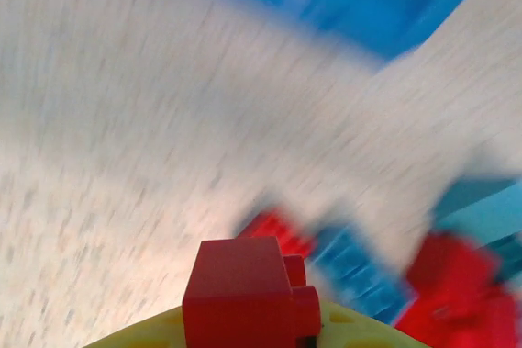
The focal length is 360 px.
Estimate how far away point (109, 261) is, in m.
0.184
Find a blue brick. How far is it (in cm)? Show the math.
Location: (365, 287)
Endpoints: (317, 233), (395, 318)
Size in the image = sqrt((395 - 317)^2 + (318 - 233)^2) = 115 px
Physical size: about 6.7 cm
Distance from the camera = focal length * physical size / size in the image = 360 * 6.7 / 115 = 21.0 cm
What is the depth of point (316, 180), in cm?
21.9
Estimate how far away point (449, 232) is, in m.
0.229
